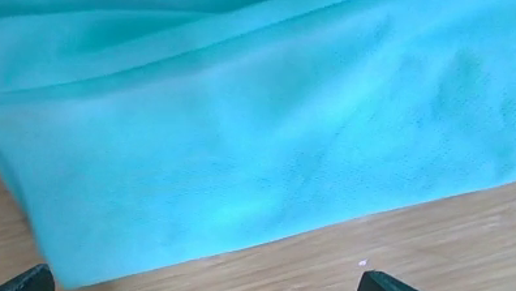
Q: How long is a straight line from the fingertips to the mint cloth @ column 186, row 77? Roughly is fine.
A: 0.09 meters
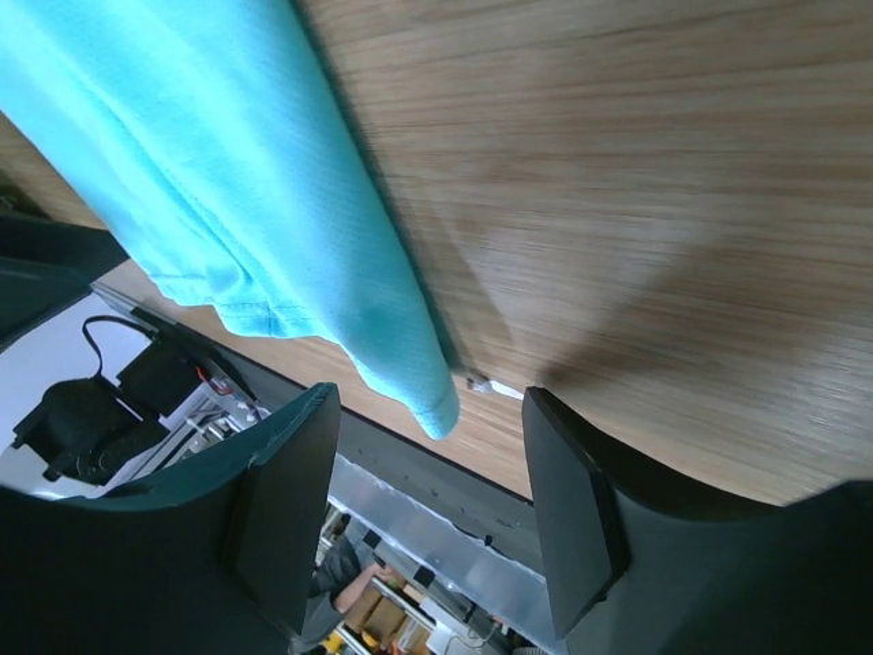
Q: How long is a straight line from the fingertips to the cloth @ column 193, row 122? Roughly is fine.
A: 0.09 meters
